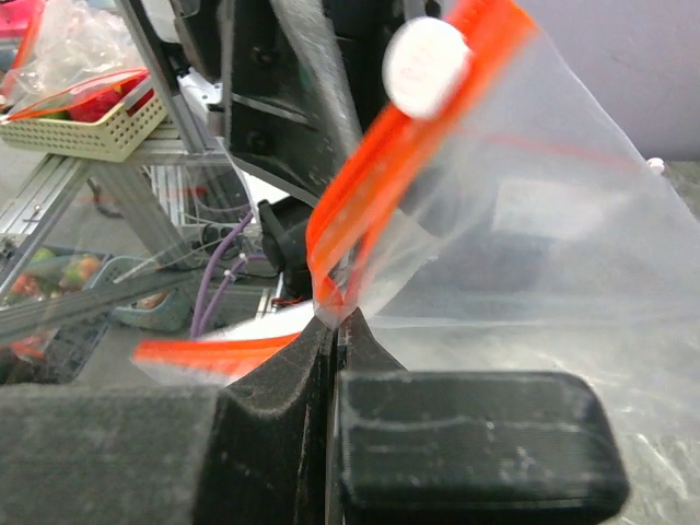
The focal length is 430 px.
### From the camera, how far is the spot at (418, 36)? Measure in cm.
around 9.1 cm

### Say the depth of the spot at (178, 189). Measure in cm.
around 109.5 cm

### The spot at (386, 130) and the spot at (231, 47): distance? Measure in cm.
around 8.0 cm

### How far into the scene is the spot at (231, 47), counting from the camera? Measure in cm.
around 14.7 cm

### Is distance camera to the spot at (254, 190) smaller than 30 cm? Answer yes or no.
no

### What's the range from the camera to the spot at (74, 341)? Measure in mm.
around 1381 mm

